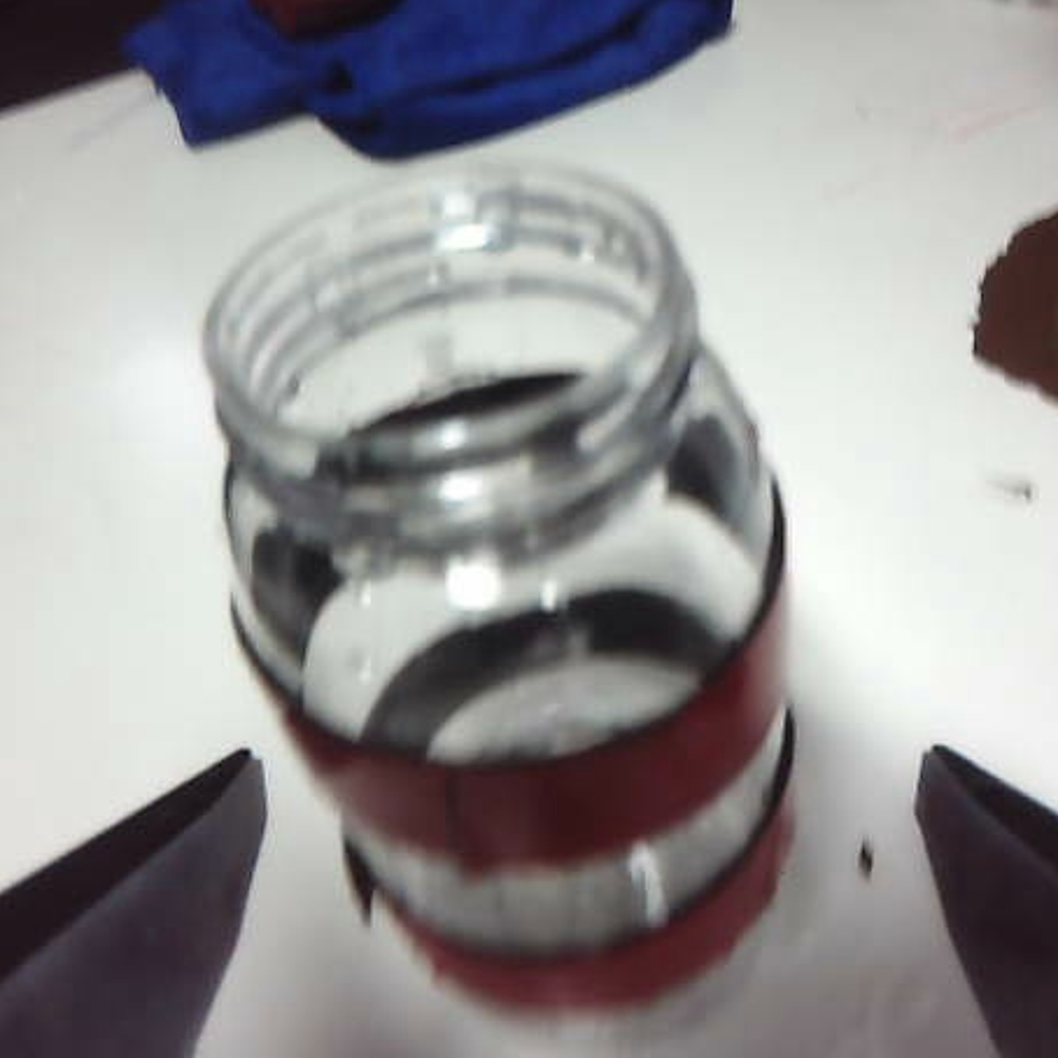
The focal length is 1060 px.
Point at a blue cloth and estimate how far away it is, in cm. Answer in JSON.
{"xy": [513, 33], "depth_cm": 38.8}
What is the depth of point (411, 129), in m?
0.380
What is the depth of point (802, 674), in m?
0.210
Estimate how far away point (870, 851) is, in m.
0.183
